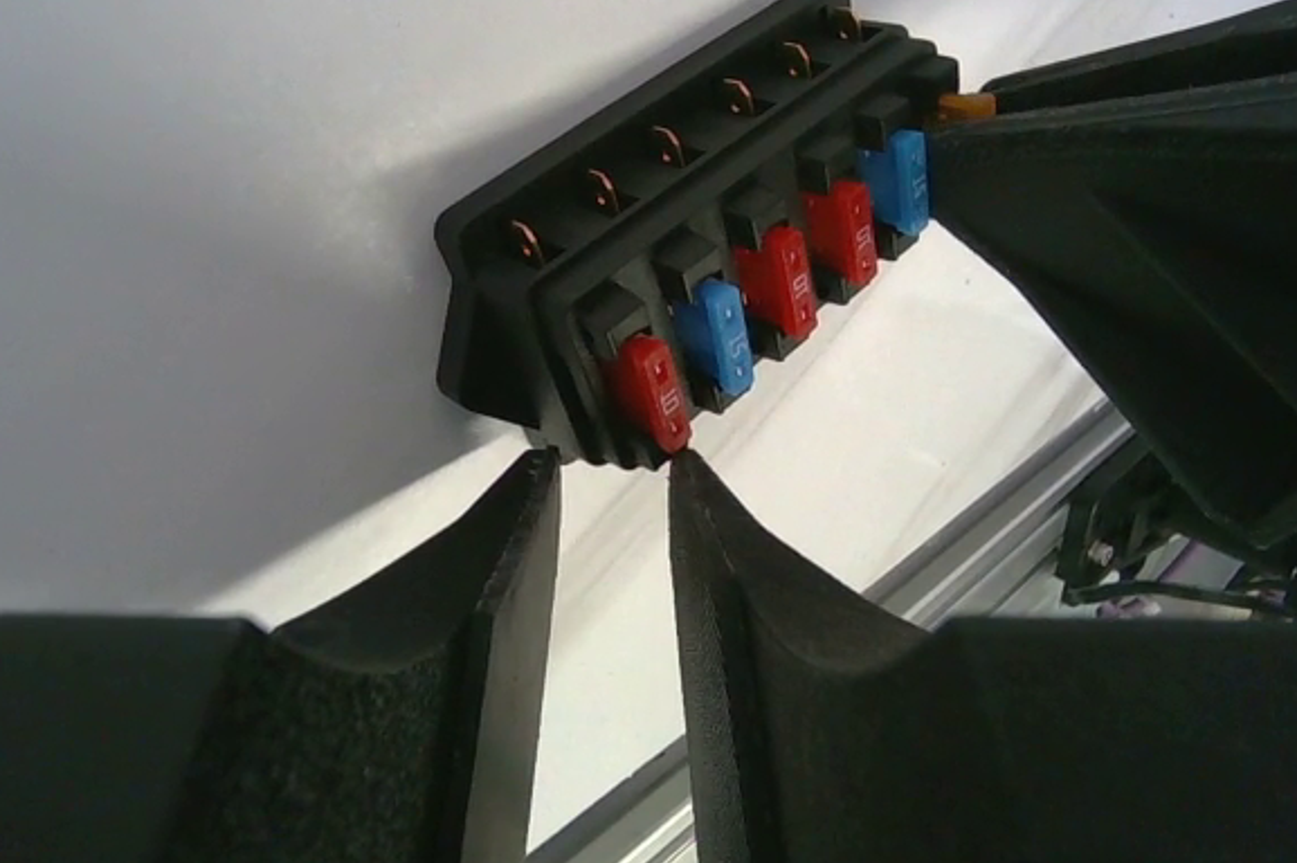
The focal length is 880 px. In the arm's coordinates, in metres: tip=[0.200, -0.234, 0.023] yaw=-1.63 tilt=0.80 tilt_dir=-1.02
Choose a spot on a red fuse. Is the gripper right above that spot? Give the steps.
Red fuse: pixel (776, 279)
Spot straight below the gripper: (526, 423)
Gap right in the image: about 0.024 m
Gap up in the image: about 0.032 m
Image right, in the arm's axes = (cos(yaw), sin(yaw)) = (cos(-1.63), sin(-1.63)) = (-0.059, -0.998)
Image up, in the arm's axes = (-sin(yaw), cos(yaw)) = (0.998, -0.059)
Move = gap right * image right + gap up * image up = 0.024 * (-0.059, -0.998) + 0.032 * (0.998, -0.059) = (0.031, -0.026) m
Goal = tip + move = (0.200, -0.234) + (0.031, -0.026) = (0.231, -0.260) m
Length of the move = sqrt(0.031^2 + (-0.026)^2) = 0.040 m
Lined up (within 0.02 m)? 0.040 >= 0.02, so no
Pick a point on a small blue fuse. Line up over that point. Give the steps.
Small blue fuse: pixel (895, 174)
Spot straight below the gripper: (526, 423)
Gap right in the image: about 0.052 m
Gap up in the image: about 0.044 m
Image right, in the arm's axes = (cos(yaw), sin(yaw)) = (cos(-1.63), sin(-1.63)) = (-0.059, -0.998)
Image up, in the arm's axes = (-sin(yaw), cos(yaw)) = (0.998, -0.059)
Move = gap right * image right + gap up * image up = 0.052 * (-0.059, -0.998) + 0.044 * (0.998, -0.059) = (0.041, -0.054) m
Goal = tip + move = (0.200, -0.234) + (0.041, -0.054) = (0.241, -0.288) m
Length of the move = sqrt(0.041^2 + (-0.054)^2) = 0.068 m
Lined up before moving (within 0.02 m)? 0.068 >= 0.02, so no
